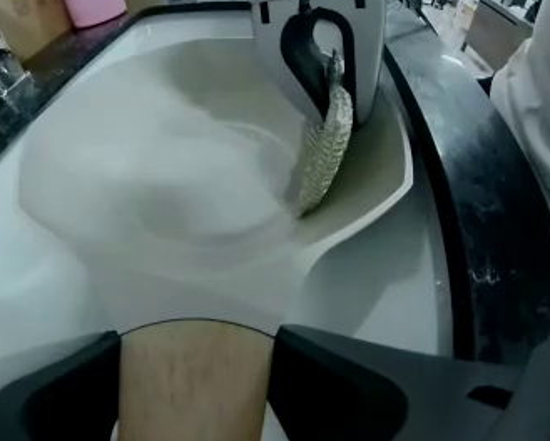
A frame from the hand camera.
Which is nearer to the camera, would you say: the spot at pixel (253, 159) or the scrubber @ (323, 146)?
the scrubber @ (323, 146)
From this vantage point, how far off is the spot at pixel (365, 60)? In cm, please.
16.3 centimetres
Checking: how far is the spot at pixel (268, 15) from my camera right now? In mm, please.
156 millimetres
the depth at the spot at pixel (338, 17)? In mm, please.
147 millimetres
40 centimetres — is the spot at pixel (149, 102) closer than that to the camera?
yes
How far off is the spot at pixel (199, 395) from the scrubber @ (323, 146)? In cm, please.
15.7 centimetres
